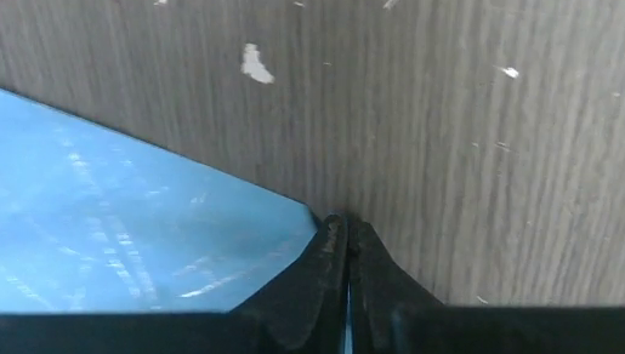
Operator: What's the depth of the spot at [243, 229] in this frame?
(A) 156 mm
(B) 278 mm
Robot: A
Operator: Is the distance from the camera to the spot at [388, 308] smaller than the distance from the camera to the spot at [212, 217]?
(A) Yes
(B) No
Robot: A
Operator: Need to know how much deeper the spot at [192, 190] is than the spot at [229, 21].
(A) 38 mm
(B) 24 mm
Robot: B
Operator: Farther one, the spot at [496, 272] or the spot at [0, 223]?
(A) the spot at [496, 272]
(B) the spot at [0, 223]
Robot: B
